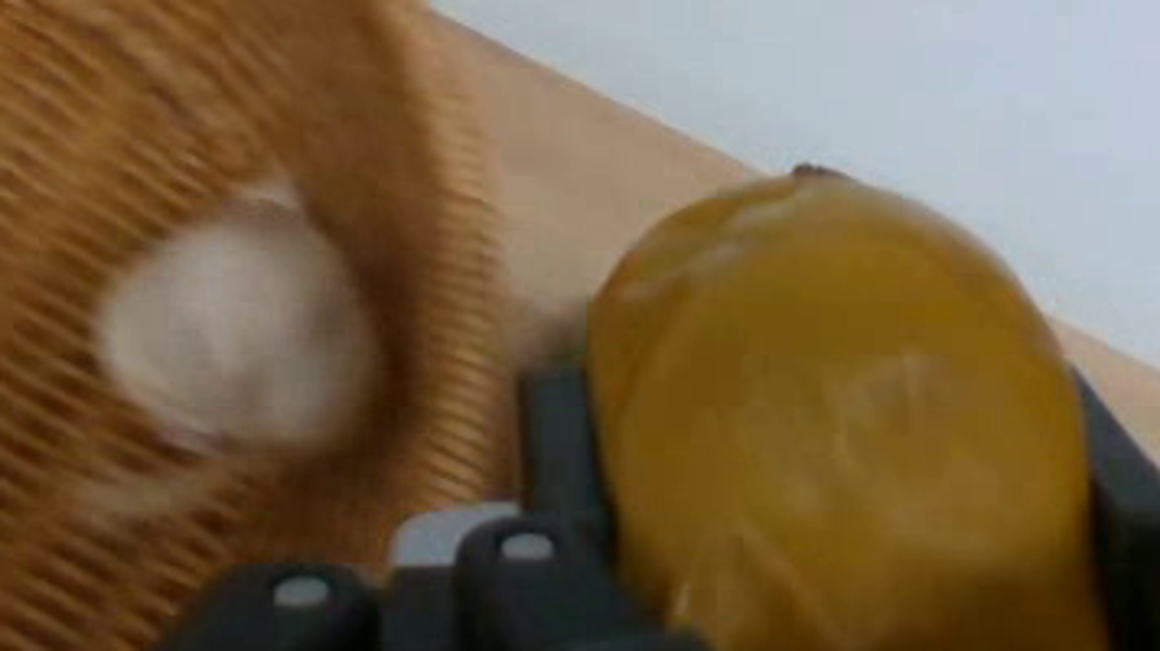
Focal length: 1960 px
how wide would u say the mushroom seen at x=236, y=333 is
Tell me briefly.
Approximately 4.1 cm.

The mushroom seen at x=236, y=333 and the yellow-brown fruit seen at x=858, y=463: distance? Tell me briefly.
The distance is about 17.7 cm.

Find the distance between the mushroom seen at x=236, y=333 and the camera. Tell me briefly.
Its depth is about 32.0 cm.

